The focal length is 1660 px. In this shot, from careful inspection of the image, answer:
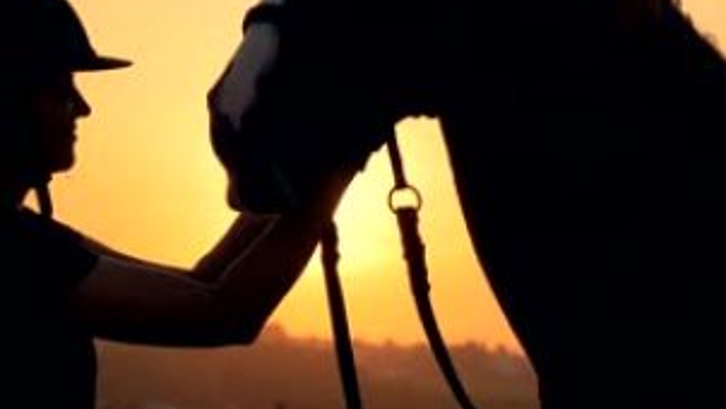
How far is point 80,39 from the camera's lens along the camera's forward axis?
142 inches

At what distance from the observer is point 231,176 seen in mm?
3125

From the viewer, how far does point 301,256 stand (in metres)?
3.51

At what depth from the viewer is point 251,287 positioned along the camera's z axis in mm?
3508

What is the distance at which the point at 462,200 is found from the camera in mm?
3393

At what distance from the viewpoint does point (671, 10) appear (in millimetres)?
3370

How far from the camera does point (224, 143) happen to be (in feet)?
10.0

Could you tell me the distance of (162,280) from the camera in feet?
11.4

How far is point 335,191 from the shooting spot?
3.38 meters
